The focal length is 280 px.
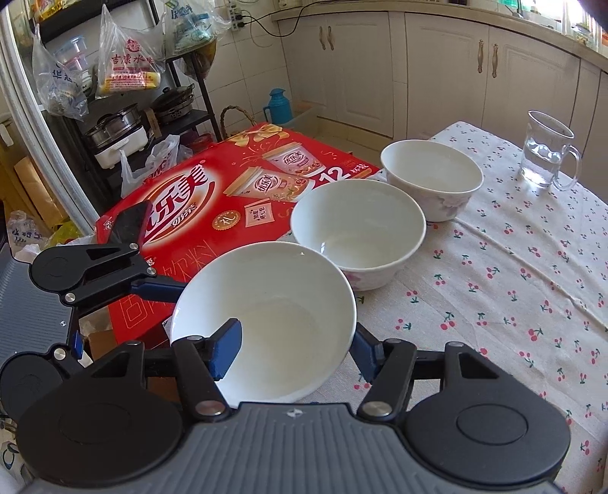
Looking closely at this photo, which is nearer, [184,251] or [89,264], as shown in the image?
[89,264]

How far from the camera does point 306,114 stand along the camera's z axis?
1.527 meters

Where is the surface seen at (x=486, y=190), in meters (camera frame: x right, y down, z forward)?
(0.253, -0.094, 0.302)

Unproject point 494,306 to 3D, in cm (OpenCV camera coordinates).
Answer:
(17.7, 4.0, 20.4)

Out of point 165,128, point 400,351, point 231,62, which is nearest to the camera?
point 400,351

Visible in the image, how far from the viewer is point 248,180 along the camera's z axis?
1.429 ft

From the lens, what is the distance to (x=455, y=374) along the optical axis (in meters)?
0.066

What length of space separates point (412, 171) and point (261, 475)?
0.331m

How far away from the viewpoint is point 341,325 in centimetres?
14.2

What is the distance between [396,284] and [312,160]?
282mm

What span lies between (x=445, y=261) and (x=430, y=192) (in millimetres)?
69

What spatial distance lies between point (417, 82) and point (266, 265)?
1280 millimetres

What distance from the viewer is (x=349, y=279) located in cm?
20.4

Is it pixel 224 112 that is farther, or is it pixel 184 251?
pixel 224 112

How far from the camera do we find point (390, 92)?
1148mm

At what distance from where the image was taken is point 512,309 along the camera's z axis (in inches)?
7.75

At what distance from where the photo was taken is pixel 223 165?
1.580 ft

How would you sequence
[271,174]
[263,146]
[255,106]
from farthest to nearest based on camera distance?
1. [255,106]
2. [263,146]
3. [271,174]

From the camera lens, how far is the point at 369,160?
55.32 inches

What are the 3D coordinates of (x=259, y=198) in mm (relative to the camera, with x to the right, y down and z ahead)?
(-50, -89, 395)

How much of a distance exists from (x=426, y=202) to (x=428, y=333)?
12.1 cm

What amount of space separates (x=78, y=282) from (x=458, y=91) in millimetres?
1313

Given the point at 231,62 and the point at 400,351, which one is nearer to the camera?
the point at 400,351
